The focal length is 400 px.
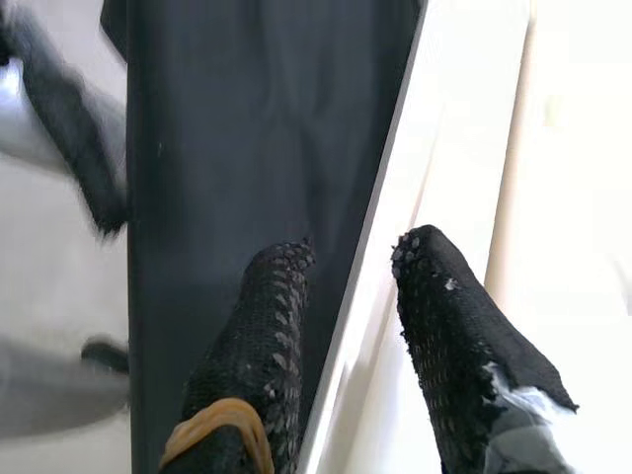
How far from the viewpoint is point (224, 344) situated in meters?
0.062

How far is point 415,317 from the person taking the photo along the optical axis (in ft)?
0.268

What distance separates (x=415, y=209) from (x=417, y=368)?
51 millimetres

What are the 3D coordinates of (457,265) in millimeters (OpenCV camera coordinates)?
(27, 6, 76)

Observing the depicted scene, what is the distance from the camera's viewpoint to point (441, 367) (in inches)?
2.74

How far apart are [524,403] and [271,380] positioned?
35 mm

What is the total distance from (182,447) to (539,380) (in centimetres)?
5.0

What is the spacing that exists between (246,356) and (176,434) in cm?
1.4

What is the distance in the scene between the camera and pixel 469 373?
0.197 ft

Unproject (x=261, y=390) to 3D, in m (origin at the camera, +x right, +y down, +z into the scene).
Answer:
(-0.007, 0.022, 0.058)

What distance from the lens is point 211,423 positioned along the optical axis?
5.4cm

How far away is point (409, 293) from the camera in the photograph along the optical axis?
0.280ft

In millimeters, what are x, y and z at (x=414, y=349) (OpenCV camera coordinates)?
(21, 24, 85)

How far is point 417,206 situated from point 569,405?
0.074 metres

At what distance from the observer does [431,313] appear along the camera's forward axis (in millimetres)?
74

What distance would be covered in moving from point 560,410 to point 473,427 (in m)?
0.012

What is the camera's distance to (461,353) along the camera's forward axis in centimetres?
6.4

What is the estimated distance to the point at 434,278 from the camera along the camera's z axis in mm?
75
